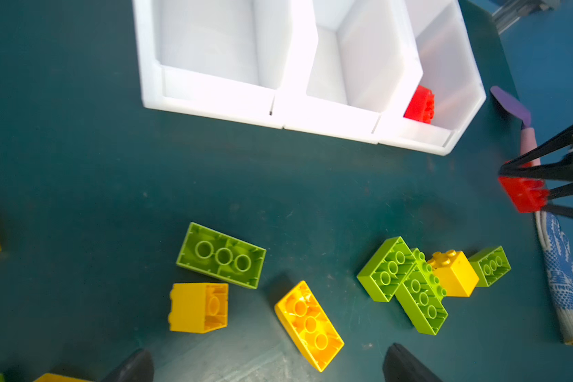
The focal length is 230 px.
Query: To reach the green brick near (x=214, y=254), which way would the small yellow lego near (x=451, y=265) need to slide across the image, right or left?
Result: left
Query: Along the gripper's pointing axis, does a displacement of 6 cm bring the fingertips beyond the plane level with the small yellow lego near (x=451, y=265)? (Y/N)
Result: N.
